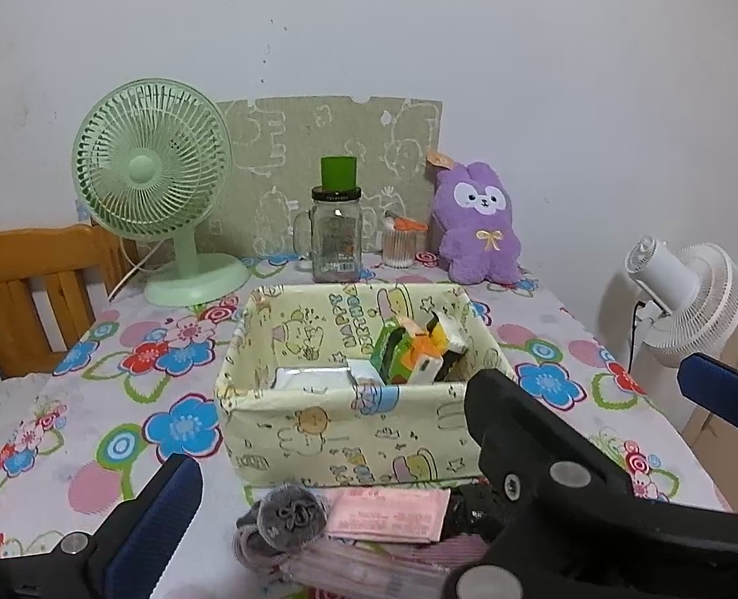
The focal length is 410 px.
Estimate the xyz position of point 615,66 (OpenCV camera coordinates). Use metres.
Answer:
(0.497, -0.495, 0.619)

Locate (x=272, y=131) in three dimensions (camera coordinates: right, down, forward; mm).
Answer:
(-162, -289, 638)

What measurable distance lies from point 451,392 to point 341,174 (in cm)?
40.2

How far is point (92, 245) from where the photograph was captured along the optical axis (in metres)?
0.625

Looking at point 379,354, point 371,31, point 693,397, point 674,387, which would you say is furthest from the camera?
point 674,387

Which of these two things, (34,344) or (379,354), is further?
(34,344)

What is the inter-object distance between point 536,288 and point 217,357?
0.495m

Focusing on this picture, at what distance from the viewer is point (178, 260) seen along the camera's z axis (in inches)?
22.97

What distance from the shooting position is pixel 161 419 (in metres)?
0.339

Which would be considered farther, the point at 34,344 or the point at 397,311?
the point at 34,344

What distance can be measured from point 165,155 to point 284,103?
0.894ft

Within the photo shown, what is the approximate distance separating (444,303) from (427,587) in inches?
9.98

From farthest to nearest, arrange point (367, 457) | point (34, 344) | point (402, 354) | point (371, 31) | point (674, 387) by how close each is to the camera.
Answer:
point (674, 387) → point (34, 344) → point (371, 31) → point (402, 354) → point (367, 457)

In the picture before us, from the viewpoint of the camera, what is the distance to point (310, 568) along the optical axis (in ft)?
0.657

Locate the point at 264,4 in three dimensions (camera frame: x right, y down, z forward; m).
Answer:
(-0.170, -0.499, 0.530)

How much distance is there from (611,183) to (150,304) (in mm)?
904

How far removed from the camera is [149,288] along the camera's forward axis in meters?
0.571

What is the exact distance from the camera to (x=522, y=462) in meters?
0.068

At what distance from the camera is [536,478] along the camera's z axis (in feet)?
0.206

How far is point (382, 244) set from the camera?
27.32 inches

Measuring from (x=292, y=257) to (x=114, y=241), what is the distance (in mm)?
336

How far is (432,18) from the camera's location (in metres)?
0.572

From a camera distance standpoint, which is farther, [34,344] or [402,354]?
[34,344]
